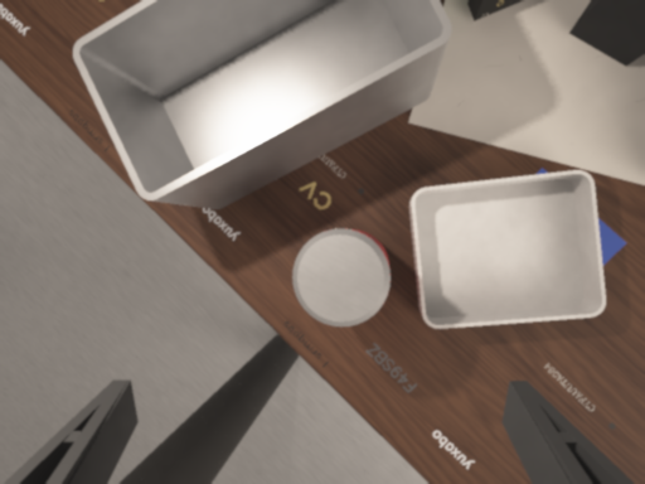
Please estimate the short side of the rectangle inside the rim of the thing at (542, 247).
111 mm
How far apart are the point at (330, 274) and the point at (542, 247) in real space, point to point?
209 mm
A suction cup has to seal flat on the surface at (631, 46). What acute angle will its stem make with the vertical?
90°
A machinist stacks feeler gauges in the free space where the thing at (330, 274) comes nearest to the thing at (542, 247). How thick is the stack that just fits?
23 mm
